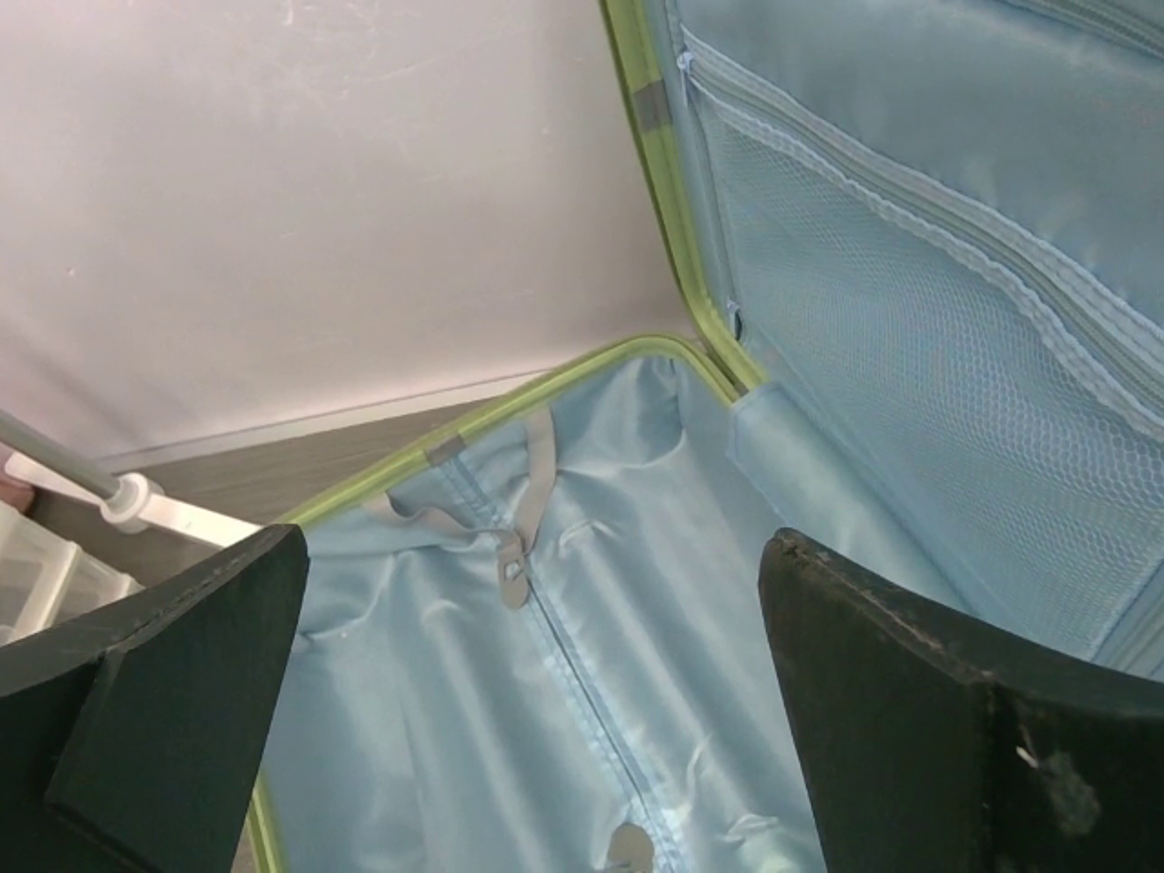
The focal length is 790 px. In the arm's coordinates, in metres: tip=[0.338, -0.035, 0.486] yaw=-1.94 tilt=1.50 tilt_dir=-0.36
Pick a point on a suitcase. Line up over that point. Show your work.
Suitcase: at (986, 191)
Spot straight below the gripper: (693, 869)
Error right in the image ≈ 0.139 m
Error up in the image ≈ 0.140 m
Image right, in the arm's axes = (cos(yaw), sin(yaw)) = (cos(-1.94), sin(-1.94)) = (-0.361, -0.933)
Image up, in the arm's axes = (-sin(yaw), cos(yaw)) = (0.933, -0.361)
Move = error right × image right + error up × image up = 0.139 × (-0.361, -0.933) + 0.140 × (0.933, -0.361) = (0.080, -0.180) m
New position = tip + move = (0.338, -0.035) + (0.080, -0.180) = (0.418, -0.215) m
Length of the move = √(0.080² + (-0.180)²) = 0.197 m
Lined up before moving (within 0.02 m)? 0.197 ≥ 0.02, so no
